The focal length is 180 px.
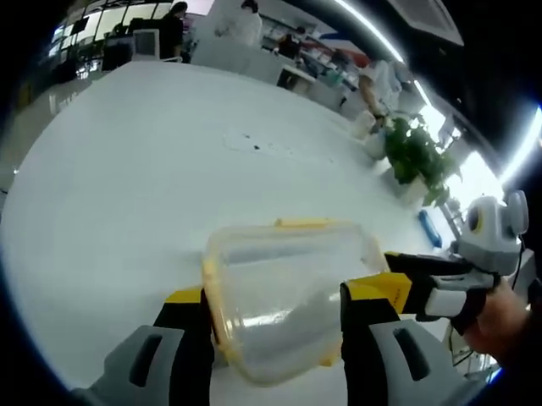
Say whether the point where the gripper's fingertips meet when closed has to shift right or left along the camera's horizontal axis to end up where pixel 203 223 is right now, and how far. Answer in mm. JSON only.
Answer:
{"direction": "left", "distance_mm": 76}

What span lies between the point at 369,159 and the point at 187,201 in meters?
0.679

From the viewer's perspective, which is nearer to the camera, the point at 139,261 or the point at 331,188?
the point at 139,261

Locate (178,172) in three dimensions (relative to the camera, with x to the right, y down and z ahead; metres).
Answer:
(-0.126, -0.038, 0.205)

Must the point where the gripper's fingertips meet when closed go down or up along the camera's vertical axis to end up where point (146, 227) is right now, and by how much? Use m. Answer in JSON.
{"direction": "up", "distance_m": 0.025}

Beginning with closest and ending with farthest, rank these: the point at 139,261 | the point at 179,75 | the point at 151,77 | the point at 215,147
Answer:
the point at 139,261
the point at 215,147
the point at 151,77
the point at 179,75

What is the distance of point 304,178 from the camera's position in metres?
0.319

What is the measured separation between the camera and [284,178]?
293 millimetres

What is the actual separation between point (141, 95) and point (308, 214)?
17.72 inches

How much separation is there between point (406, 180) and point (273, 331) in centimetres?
62.2

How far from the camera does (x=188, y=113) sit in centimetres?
29.3

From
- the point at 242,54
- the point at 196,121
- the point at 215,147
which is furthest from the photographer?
the point at 242,54

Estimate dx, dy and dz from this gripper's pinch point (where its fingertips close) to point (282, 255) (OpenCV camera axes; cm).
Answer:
(0.9, 0.0, 4.5)

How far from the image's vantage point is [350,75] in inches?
131.50

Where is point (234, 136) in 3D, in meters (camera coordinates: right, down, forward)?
(-0.077, -0.121, 0.306)

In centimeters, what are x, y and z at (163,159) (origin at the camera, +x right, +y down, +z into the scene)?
(-15.3, -5.9, 20.5)

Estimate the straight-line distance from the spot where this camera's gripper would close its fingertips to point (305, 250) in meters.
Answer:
0.065

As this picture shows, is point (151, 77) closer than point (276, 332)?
No

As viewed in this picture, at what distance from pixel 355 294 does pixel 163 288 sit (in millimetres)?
152

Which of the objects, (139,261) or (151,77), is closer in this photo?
(139,261)

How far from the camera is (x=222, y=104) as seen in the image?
14.73 inches

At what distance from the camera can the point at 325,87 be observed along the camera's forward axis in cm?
209.6

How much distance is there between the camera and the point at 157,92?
299 mm

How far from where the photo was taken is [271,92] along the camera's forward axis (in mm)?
618

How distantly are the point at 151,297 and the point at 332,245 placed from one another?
193 millimetres

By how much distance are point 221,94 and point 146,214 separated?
410 mm

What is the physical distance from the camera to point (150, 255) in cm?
13.3
